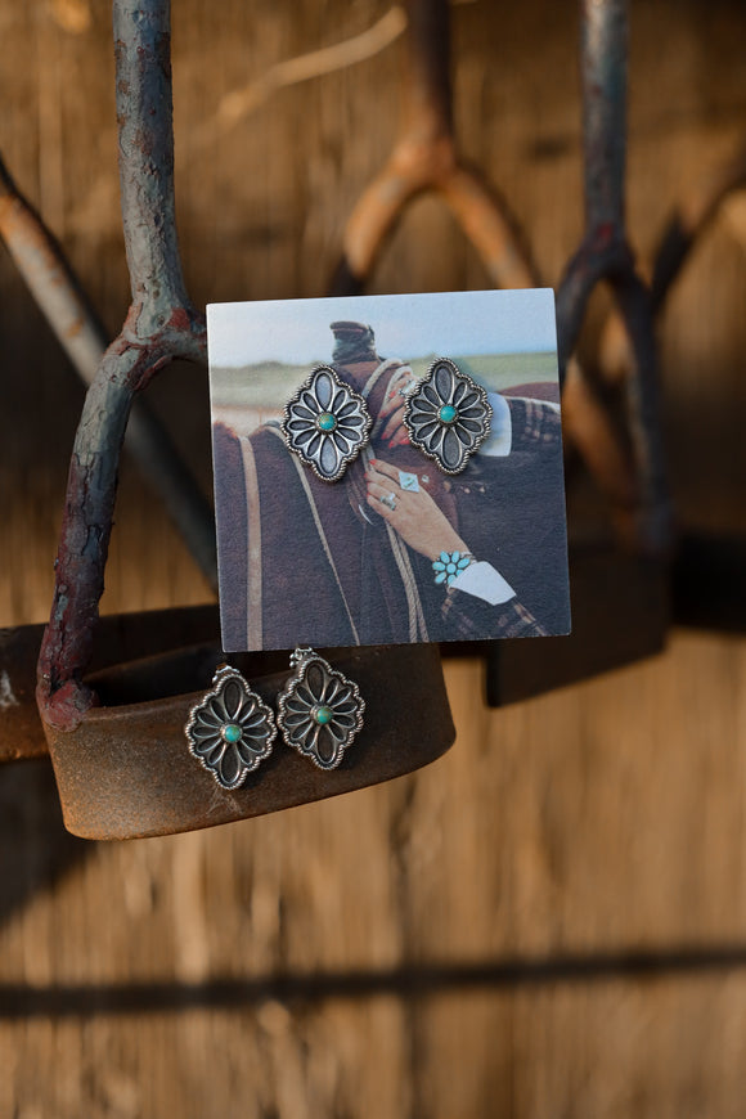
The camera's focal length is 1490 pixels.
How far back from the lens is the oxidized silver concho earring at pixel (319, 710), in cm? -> 26.8 cm
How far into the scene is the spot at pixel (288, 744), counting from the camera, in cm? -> 26.8 cm
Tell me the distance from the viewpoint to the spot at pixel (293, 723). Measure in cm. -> 26.8 cm
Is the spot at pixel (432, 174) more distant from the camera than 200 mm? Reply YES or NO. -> YES
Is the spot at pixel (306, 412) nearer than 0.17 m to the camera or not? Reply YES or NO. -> NO
